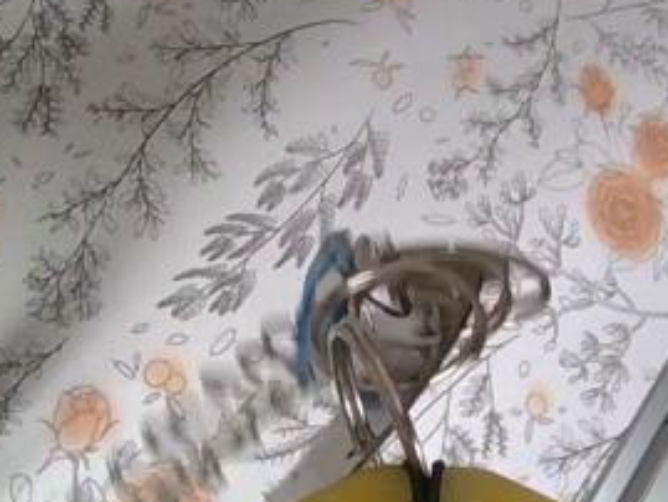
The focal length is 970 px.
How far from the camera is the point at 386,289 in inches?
13.57

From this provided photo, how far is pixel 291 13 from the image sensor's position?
0.36 m

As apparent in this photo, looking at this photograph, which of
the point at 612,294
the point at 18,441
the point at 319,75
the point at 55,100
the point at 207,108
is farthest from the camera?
the point at 612,294

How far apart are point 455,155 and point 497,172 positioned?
20 millimetres

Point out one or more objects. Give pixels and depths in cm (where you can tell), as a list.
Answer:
- blue key [324,292]: 33.7 cm
- keyring [406,331]

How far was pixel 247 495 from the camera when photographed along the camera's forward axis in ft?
1.02

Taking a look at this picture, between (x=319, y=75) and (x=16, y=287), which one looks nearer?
(x=16, y=287)

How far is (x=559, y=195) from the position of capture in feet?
1.28

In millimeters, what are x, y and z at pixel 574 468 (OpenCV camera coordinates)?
(90, 80, 362)

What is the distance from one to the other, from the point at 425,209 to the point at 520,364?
0.07 m

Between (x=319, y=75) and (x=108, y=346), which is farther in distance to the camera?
(x=319, y=75)

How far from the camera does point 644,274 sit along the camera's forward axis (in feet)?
1.31

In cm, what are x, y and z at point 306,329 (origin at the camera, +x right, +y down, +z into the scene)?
(-0.9, 2.6, 33.1)

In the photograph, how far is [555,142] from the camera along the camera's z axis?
1.301 ft

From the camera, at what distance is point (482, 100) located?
1.268ft

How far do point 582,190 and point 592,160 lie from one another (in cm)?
1.6

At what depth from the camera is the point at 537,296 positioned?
37.4cm

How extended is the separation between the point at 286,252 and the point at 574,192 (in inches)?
5.19
